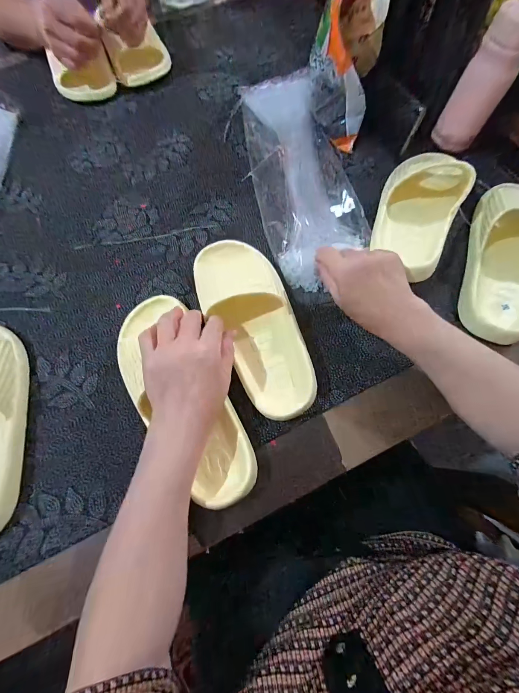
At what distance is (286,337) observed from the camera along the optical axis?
0.355 meters

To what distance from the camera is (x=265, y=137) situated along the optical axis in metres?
0.517

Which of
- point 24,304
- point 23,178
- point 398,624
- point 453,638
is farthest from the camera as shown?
point 23,178

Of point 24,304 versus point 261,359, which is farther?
point 24,304

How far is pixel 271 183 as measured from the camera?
48.0 cm

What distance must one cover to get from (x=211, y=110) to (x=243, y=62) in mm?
146

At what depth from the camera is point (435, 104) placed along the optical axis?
1.581ft

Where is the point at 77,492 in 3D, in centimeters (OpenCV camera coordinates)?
(-19.7, 15.8, 33.5)

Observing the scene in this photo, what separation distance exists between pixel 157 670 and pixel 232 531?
4.48 inches

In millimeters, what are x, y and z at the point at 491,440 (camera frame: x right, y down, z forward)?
(242, 98, 323)

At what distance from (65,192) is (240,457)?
489 millimetres

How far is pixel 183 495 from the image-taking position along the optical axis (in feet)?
0.928

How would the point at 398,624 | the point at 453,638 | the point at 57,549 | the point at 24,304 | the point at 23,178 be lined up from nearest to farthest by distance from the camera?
the point at 453,638, the point at 398,624, the point at 57,549, the point at 24,304, the point at 23,178

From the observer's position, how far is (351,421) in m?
0.353

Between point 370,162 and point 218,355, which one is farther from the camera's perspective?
point 370,162

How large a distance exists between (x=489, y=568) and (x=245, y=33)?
3.034 feet

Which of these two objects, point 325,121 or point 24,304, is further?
point 325,121

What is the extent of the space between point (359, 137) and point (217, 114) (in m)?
0.252

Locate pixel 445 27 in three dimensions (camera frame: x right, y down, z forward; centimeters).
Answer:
(25.5, -43.7, 42.5)

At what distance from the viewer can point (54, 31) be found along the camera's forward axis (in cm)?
49.0

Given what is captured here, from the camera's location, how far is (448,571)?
25.2 centimetres

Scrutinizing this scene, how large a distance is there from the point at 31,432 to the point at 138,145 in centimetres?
48.2

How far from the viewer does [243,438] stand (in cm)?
32.3
